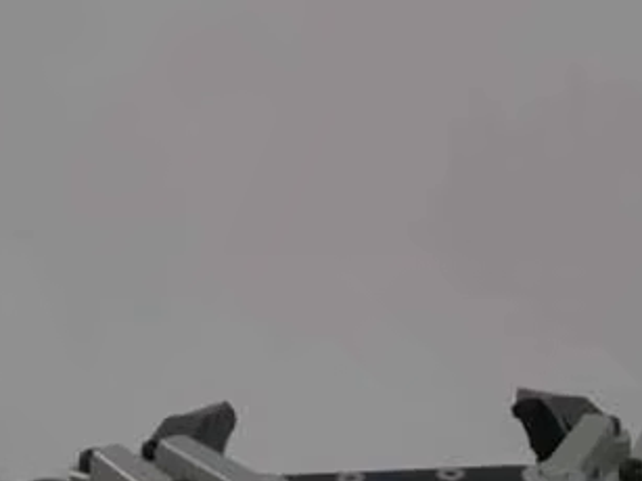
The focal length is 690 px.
[request] Is the spot at [346, 120] nearer to the camera than the spot at [36, 7], or the other way round?
[reply] From the camera's viewpoint, the closer of the spot at [36, 7] and the spot at [346, 120] is the spot at [346, 120].
[request] What's the depth to the spot at [461, 436] in centimeters?
[reply] From the lens, the spot at [461, 436] is about 45.1 centimeters away.
[request] How far do you reckon the spot at [461, 436] is from the spot at [187, 364] in centimeters?
[reply] The Euclidean distance from the spot at [461, 436] to the spot at [187, 364] measures 23.4 centimeters.
[request] Estimate the camera's range to the spot at [601, 168]. Measure in centimeters.
[reply] The camera's distance to the spot at [601, 168] comes out to 39.0 centimeters.
[request] Can you tell how far the spot at [187, 364] is from the camera in centimeters?
[reply] The spot at [187, 364] lies at roughly 56.6 centimeters from the camera.
